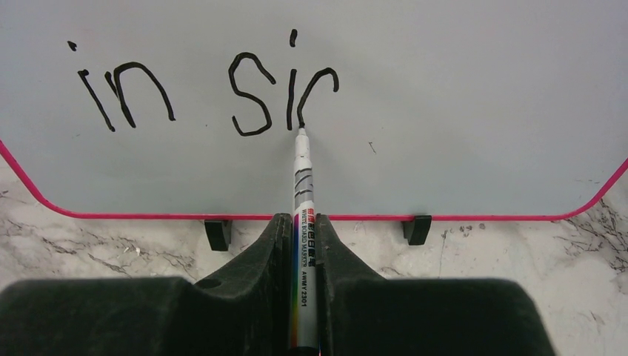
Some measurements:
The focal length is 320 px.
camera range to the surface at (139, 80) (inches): 6.8
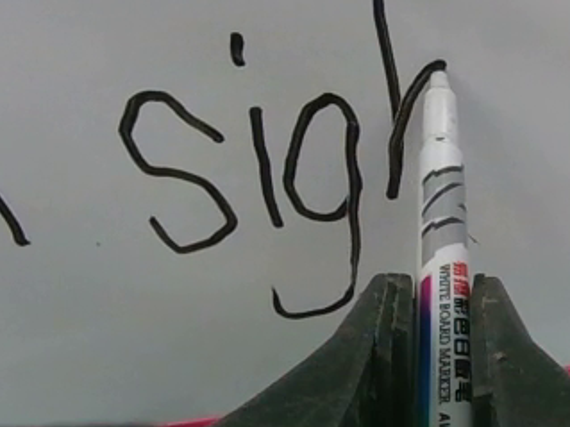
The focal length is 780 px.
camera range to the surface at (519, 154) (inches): 8.0
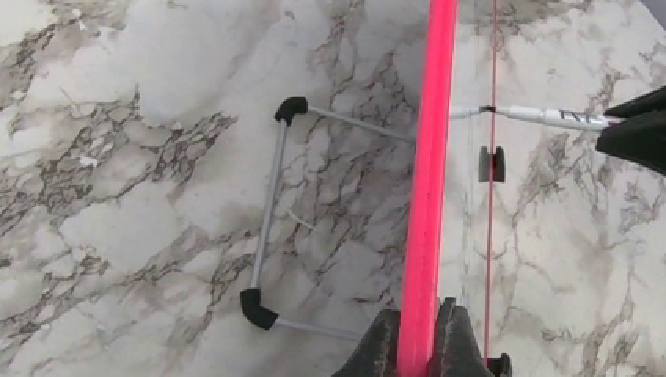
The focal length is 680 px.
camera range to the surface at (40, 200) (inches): 14.3
